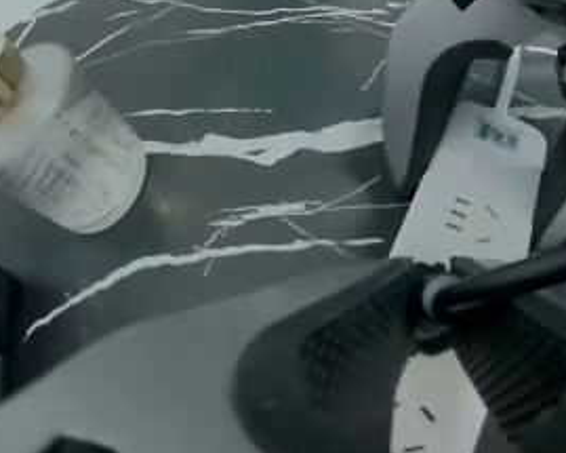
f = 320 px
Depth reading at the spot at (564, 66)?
around 65 mm
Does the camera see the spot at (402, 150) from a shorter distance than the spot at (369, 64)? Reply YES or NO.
YES
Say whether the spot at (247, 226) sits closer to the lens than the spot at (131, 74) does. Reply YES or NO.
YES
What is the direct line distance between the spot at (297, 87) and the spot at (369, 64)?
around 51 mm
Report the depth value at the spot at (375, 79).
around 182 mm
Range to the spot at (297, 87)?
around 191 mm
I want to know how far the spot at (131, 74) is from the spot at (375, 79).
around 173 mm
